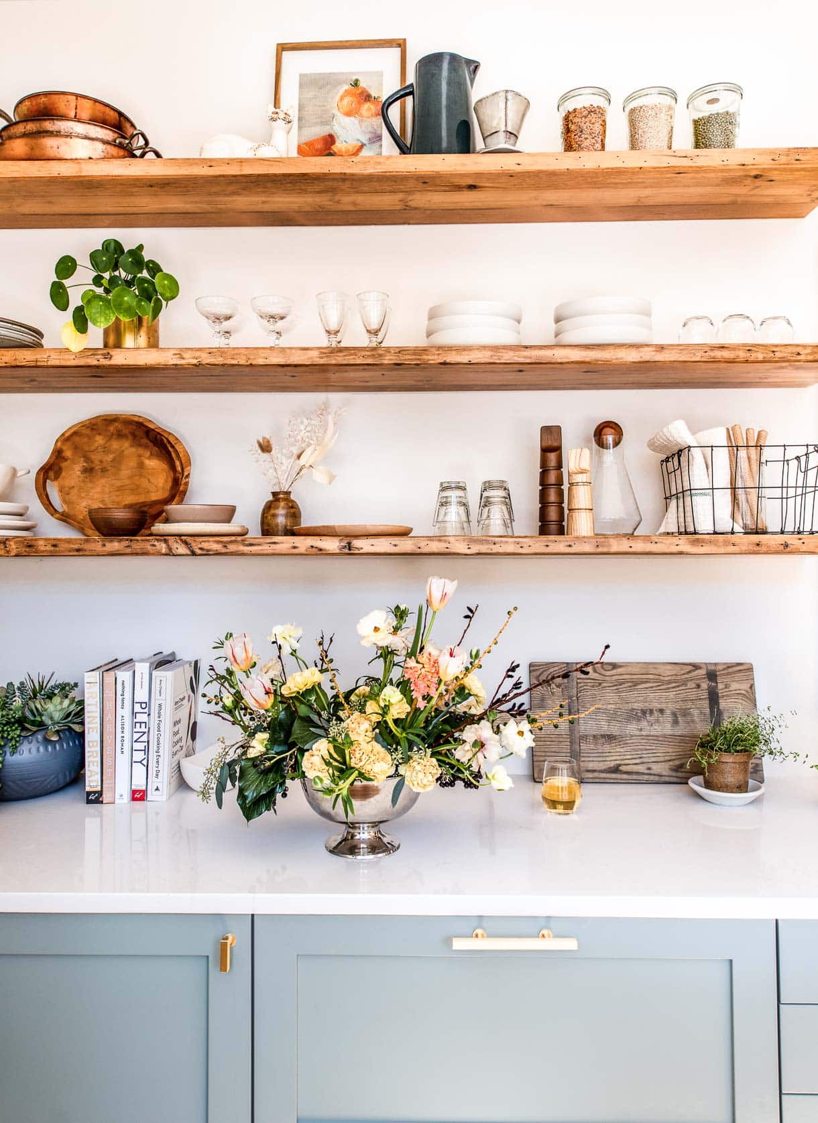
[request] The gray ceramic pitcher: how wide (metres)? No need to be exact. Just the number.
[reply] 0.2
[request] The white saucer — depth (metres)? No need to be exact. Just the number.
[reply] 1.9
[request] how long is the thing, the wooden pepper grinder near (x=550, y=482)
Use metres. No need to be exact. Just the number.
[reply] 0.2
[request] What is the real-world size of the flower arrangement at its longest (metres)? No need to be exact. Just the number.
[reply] 0.6
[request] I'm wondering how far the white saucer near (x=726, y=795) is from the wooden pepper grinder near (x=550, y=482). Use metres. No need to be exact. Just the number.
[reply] 0.7
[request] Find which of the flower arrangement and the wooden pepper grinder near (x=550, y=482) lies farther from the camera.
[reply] wooden pepper grinder
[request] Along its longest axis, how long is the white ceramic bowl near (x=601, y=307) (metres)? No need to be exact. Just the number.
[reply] 0.2
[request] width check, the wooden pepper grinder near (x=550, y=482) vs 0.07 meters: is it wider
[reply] No.
